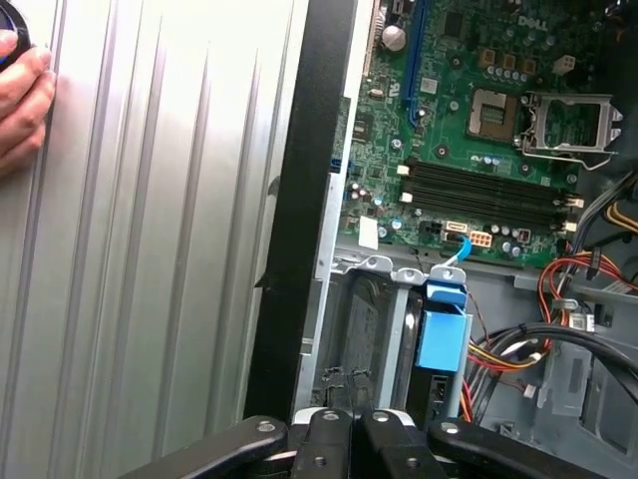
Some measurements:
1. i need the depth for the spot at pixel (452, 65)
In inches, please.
13.0 in
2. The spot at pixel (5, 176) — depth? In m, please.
0.311 m
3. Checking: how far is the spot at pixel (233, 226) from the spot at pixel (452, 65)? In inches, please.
9.0 in
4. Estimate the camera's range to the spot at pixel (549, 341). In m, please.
0.311 m
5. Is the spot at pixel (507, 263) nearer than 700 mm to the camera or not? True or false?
True
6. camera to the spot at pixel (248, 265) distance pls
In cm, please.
33.7 cm
